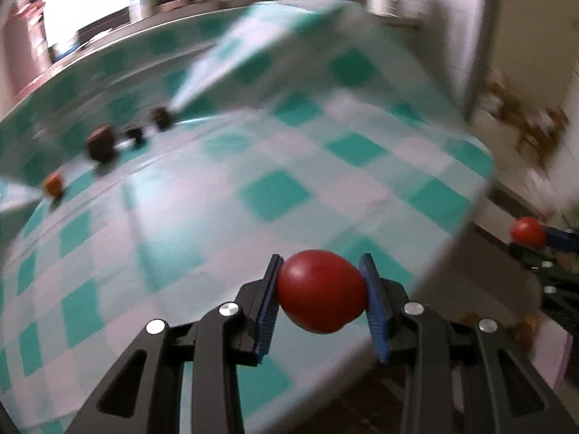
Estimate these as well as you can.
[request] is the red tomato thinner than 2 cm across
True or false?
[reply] false
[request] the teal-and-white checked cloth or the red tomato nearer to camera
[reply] The closer one is the red tomato.
